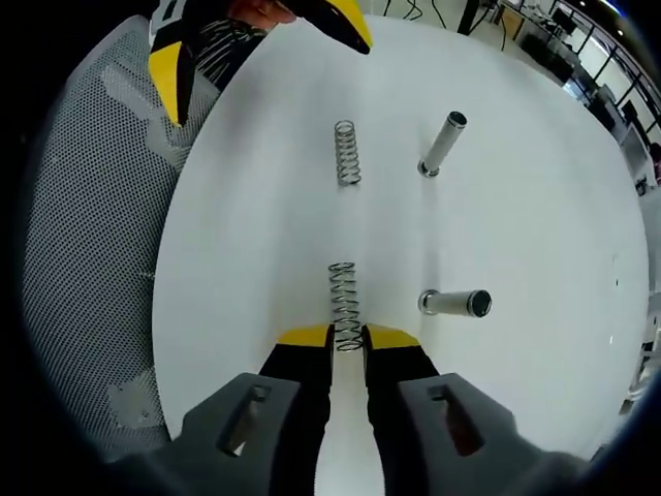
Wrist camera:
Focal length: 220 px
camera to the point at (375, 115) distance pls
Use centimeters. Depth: 17.7 centimeters.
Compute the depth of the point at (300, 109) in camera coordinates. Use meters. The camera is 0.179 meters from the point at (300, 109).
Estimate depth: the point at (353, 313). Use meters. It's roughly 0.124 meters from the lens.
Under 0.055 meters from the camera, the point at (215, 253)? no
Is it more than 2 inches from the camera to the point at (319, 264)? yes
